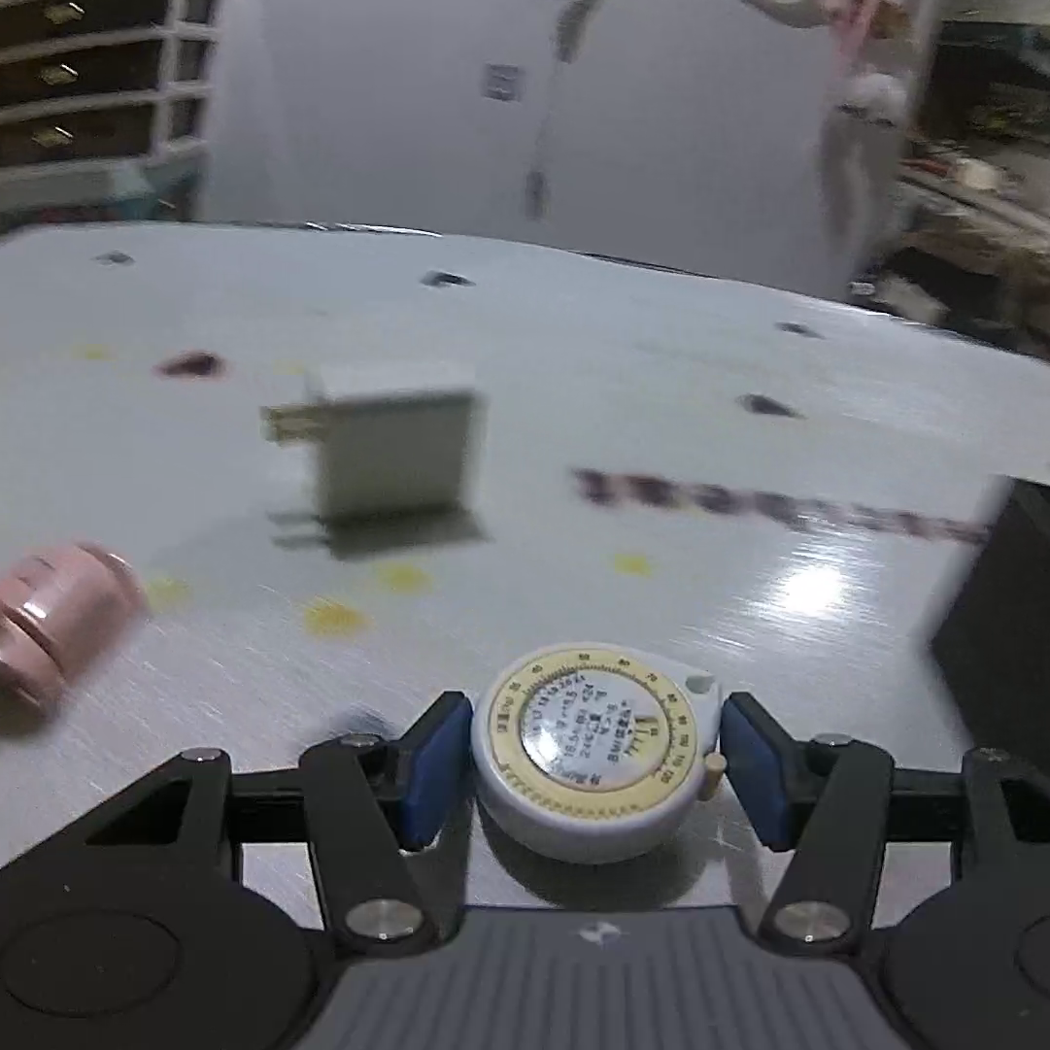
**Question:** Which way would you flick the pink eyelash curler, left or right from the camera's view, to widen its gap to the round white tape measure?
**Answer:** left

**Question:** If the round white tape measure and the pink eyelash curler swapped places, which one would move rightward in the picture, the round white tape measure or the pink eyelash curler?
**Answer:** the pink eyelash curler

